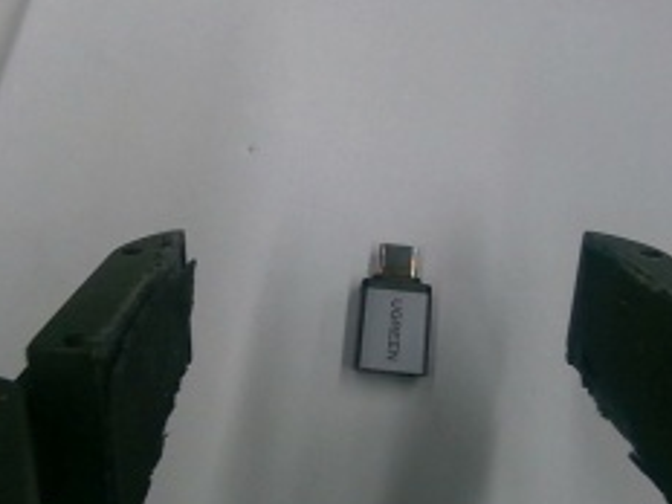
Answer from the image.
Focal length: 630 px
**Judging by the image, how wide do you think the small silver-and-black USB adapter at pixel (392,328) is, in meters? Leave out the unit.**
0.014

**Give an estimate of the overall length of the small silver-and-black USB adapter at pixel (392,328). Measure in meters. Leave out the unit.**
0.026

